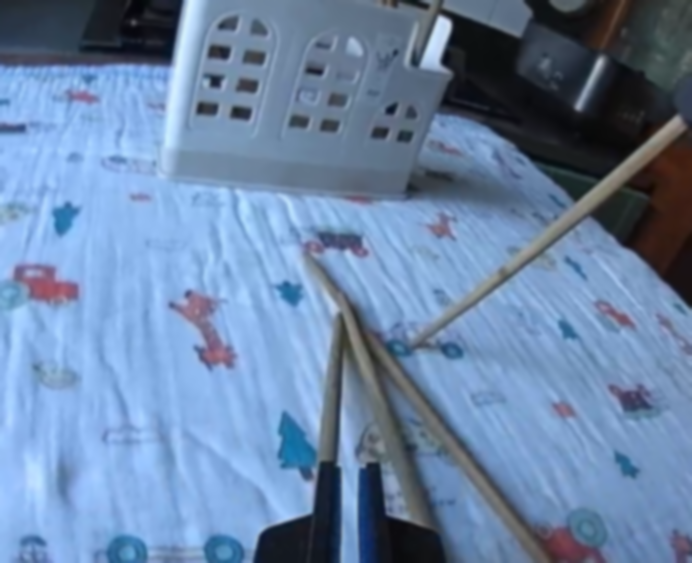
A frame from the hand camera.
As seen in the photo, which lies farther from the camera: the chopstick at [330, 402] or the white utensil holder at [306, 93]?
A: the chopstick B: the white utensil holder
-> B
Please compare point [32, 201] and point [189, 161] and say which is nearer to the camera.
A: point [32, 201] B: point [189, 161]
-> A
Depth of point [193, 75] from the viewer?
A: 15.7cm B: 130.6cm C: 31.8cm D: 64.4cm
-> C
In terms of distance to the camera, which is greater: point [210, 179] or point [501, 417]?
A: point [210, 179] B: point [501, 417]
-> A
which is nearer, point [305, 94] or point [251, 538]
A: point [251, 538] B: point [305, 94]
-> A
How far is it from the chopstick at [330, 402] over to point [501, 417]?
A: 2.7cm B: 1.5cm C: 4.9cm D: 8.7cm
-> D
